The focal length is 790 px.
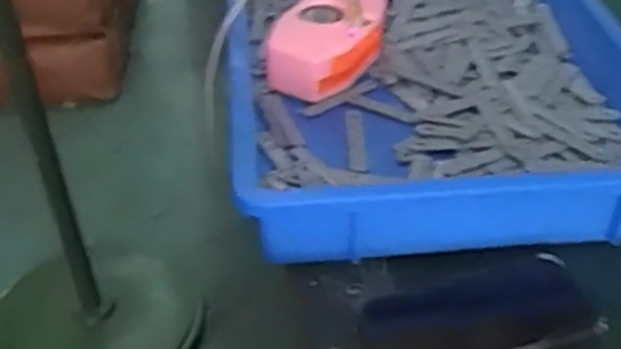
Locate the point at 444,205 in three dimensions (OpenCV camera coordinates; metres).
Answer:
(0.097, 0.023, 0.570)

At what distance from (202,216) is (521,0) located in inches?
41.38

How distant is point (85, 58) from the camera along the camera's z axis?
2096 millimetres

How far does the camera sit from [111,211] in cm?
186.1

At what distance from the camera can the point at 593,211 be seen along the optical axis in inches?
23.10

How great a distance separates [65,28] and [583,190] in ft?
5.846

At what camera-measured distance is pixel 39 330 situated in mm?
1495

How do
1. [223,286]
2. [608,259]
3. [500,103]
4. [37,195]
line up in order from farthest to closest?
[37,195], [223,286], [500,103], [608,259]

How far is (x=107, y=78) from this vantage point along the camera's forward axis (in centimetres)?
210.5

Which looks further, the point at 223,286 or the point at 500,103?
the point at 223,286

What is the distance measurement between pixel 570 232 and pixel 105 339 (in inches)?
42.97

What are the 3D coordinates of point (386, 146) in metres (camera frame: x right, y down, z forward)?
(0.068, -0.025, 0.706)

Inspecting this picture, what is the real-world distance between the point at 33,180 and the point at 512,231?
1.721 metres

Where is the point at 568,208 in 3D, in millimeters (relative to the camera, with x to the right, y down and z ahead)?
(193, 26, 584)

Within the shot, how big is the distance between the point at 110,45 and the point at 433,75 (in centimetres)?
139.9

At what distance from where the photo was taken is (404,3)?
0.896 m

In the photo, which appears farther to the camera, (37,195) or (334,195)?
(37,195)

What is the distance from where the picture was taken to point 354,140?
71.9 centimetres

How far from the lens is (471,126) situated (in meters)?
0.725

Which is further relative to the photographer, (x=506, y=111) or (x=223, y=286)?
(x=223, y=286)

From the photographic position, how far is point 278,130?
73.8 cm

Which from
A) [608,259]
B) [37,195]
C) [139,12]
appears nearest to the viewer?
[608,259]
